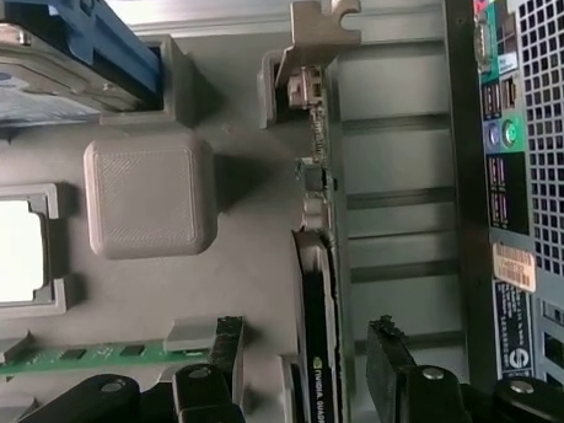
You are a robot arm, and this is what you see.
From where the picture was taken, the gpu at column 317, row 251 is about 18.2 centimeters away.
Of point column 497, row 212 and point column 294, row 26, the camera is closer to point column 294, row 26.
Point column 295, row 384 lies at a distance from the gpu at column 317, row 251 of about 8.3 centimeters.
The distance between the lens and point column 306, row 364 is 18.5 centimeters.
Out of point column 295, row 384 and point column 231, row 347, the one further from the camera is point column 295, row 384.
